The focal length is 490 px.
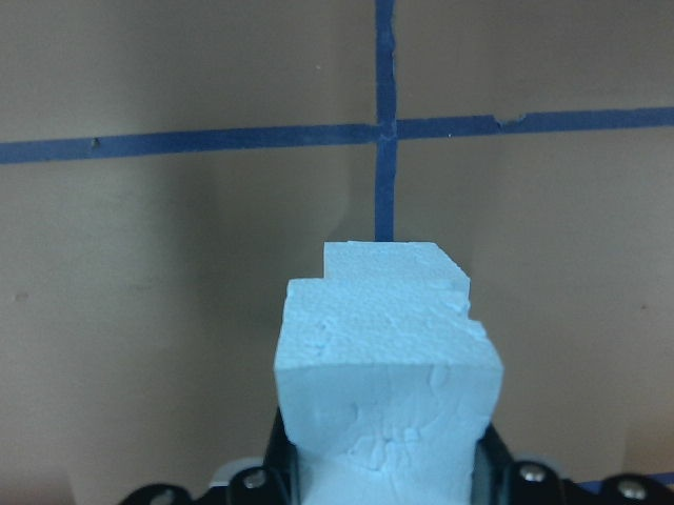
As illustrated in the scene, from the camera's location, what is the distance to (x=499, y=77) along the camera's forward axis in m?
0.24

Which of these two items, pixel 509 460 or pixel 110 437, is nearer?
pixel 509 460

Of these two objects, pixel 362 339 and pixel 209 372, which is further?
pixel 209 372

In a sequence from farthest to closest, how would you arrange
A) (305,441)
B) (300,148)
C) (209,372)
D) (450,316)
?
(209,372), (300,148), (450,316), (305,441)

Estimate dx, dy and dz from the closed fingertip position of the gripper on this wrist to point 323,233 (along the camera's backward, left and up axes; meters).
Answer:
(-0.094, 0.021, 0.069)

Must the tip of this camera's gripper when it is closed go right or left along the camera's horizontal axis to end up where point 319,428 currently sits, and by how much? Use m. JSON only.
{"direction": "left", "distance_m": 0.018}

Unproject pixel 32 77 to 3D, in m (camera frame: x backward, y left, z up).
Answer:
(-0.220, 0.139, 0.080)

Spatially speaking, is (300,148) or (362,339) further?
(300,148)

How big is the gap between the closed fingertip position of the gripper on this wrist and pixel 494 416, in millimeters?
167

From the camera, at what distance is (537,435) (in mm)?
307

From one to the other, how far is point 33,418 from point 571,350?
31.2cm

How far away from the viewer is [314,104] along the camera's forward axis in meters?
0.23

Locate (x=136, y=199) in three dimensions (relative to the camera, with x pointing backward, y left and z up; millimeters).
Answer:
(-241, 100, 27)

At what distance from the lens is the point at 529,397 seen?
0.30 m

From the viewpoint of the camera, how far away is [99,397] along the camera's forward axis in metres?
0.27

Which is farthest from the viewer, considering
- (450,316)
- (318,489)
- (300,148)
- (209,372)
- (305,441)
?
(209,372)

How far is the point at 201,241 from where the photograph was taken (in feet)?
0.82

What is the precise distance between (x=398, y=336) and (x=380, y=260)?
0.280ft

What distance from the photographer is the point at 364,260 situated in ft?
0.77

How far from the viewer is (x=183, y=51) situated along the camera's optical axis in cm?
22.2

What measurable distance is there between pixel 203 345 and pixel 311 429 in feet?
0.47

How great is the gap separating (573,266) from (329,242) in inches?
5.43

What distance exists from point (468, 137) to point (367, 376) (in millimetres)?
152

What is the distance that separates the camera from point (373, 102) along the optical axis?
0.774 feet

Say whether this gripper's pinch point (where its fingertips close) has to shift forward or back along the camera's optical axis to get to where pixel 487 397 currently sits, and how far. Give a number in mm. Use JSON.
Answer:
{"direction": "back", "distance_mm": 19}

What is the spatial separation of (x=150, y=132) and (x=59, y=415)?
0.17 m

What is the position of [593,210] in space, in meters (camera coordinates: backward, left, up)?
(-0.263, -0.137, 0.024)
